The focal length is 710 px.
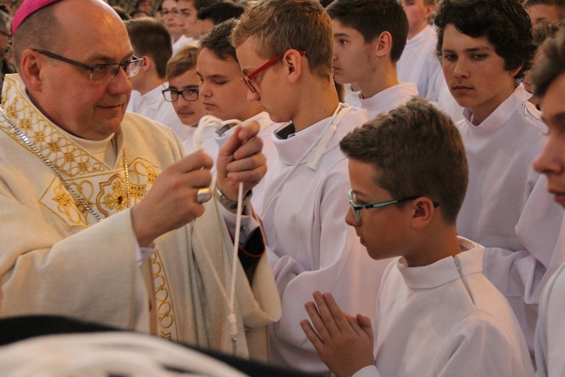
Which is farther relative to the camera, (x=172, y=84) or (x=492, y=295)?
(x=172, y=84)

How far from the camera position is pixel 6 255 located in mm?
2158

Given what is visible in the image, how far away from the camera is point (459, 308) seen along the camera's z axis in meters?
2.11

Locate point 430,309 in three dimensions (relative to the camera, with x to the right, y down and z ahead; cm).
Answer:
(46, 38, 220)

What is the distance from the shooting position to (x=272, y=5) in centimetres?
298

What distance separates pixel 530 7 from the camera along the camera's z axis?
189 inches

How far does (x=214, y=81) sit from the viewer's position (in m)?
3.93

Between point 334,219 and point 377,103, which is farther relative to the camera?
point 377,103

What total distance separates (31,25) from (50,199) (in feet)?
2.15

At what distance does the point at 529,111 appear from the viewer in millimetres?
3283

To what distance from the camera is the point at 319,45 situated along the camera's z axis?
295 centimetres

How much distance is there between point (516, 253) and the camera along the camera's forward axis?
311 cm

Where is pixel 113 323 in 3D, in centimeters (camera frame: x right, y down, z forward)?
(-51, 41, 213)

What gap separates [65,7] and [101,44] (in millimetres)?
192

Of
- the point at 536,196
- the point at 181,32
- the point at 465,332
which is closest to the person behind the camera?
the point at 465,332

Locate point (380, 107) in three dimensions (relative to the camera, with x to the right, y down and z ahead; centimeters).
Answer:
(62, -51, 447)

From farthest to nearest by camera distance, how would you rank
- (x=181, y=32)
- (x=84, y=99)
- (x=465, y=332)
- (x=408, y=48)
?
(x=181, y=32), (x=408, y=48), (x=84, y=99), (x=465, y=332)

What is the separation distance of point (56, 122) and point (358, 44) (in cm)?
236

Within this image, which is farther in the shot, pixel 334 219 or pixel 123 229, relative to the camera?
pixel 334 219

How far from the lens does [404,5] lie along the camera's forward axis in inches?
277

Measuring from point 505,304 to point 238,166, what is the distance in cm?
94

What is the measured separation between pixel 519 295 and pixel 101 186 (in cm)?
188

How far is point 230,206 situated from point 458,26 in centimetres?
166
